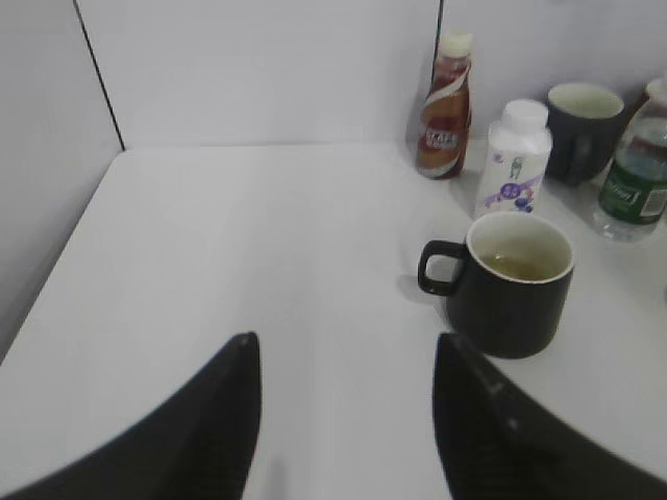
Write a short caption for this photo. Black mugs and assorted bottles stand on a white surface in front of a robot gripper.
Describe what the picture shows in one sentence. Two dark gripper fingers reach over a white surface, where two black mugs, a brown bottle, a white bottle with purple markings and a clear bottle with a green label are grouped towards the right.
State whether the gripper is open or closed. Open, with its fingers apart
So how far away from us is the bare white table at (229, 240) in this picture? 53.1 centimetres
